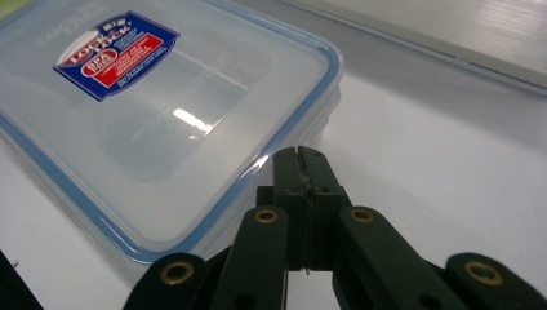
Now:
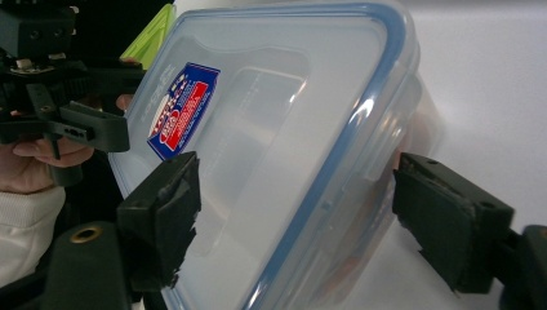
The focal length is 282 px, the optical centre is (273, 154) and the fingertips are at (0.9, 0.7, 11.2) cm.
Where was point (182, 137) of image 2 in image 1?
[124, 77]
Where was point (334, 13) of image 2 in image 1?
[294, 36]
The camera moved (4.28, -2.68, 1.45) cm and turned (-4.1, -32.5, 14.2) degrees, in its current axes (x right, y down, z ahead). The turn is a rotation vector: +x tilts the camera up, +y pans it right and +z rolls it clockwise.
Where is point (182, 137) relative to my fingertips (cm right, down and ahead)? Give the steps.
In image 1: (124, 77)
Lens distortion: small
Corrected for the turn = (124, 77) rotated by (4.1, 32.5, -14.2) degrees = (279, 82)
Shift in x = 279 - 182 = 97 px
Pixels from centre = 279 - 273 = 6 px
Depth = (focal length * move right - pixels from centre * move ahead) / shift = (282 * 4.28 - 6 * 1.45) / 97 = (1206.96 - 8.7) / 97 = 1198.26 / 97 = 12.4 cm
Right of the camera = (x - centre x) * depth / focal length = (182 - 273) * 12.4 / 282 = -4.0 cm
Down from the camera = (y - centre y) * depth / focal length = (137 - 154) * 12.4 / 282 = -0.7 cm
Offset = (right, down, depth) - fingertips = (-4.0, -0.7, 12.4) - (0.9, 0.7, 11.2) = (-4.9, -1.4, 1.2) cm
Between the fingers? no
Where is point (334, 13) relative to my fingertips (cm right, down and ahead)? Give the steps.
In image 1: (294, 36)
Lens distortion: small
Corrected for the turn = (294, 36) rotated by (4.1, 32.5, -14.2) degrees = (441, -41)
Shift in x = 441 - 334 = 107 px
Pixels from centre = 441 - 273 = 168 px
Depth = (focal length * move right - pixels from centre * move ahead) / shift = (282 * 4.28 - 168 * 1.45) / 107 = (1206.96 - 243.6) / 107 = 963.36 / 107 = 9.0 cm
Right of the camera = (x - centre x) * depth / focal length = (334 - 273) * 9.0 / 282 = 1.9 cm
Down from the camera = (y - centre y) * depth / focal length = (13 - 154) * 9.0 / 282 = -4.5 cm
Offset = (right, down, depth) - fingertips = (1.9, -4.5, 9.0) - (0.9, 0.7, 11.2) = (1.0, -5.2, -2.2) cm
Between the fingers? no
